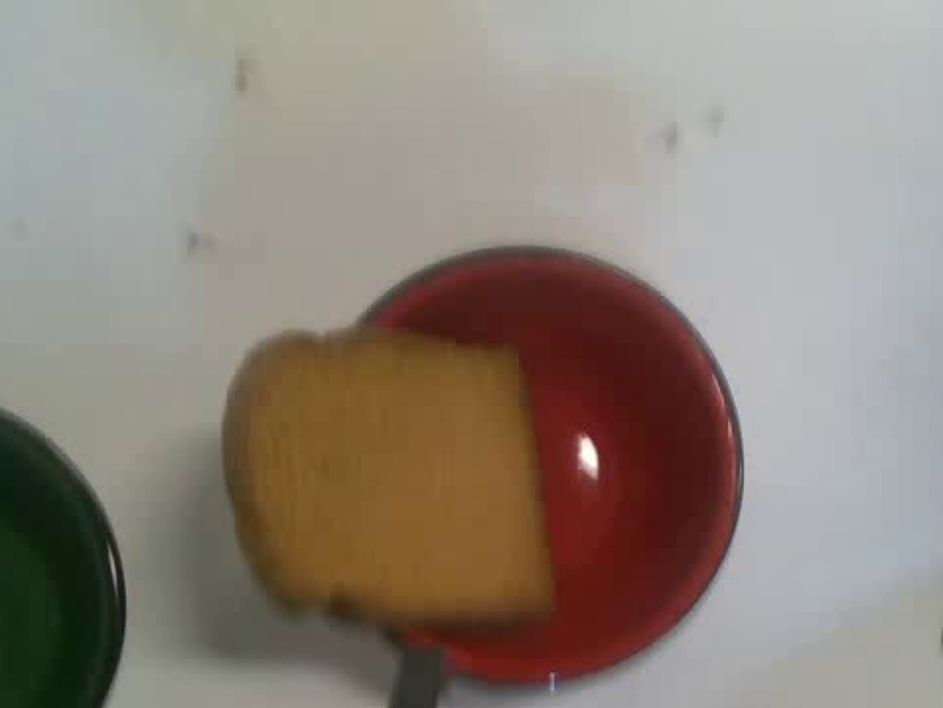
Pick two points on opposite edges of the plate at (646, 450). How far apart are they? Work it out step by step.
Real span ≈ 16.1 cm
Edges: (531, 249), (602, 671)
Apparent span = sqrt((602 - 531)^2 + (671 - 249)^2) = 428 px
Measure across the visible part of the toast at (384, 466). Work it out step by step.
Real span ≈ 10.2 cm
Edges: (378, 330), (392, 626)
Apparent span = sqrt((392 - 378)^2 + (626 - 330)^2) = 296 px
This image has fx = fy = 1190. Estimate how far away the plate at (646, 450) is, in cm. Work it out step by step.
Depth = focal length * real span / apparent span = 1190 * 16.1 / 428 = 44.8 cm
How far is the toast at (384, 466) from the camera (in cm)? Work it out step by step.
Depth = focal length * real span / apparent span = 1190 * 10.2 / 296 = 41.0 cm
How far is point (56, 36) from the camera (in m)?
0.477
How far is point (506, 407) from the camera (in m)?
0.432
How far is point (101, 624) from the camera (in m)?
0.444
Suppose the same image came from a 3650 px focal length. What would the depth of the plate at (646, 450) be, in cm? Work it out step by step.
Depth = focal length * real span / apparent span = 3650 * 16.1 / 428 = 137.3 cm
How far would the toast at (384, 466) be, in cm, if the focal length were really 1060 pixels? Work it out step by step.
Depth = focal length * real span / apparent span = 1060 * 10.2 / 296 = 36.5 cm
